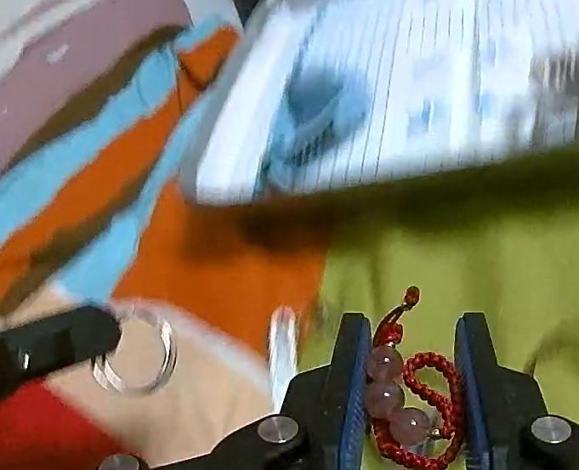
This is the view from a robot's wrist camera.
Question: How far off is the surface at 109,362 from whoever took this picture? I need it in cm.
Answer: 29.9cm

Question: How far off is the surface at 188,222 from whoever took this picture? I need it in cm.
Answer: 37.9cm

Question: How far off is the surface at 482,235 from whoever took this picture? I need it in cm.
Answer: 23.8cm

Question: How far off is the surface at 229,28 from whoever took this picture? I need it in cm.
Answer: 104.3cm

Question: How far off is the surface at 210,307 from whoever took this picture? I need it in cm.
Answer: 30.3cm

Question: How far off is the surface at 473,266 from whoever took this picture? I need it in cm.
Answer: 23.4cm

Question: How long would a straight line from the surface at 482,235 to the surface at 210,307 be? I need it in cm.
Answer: 15.9cm

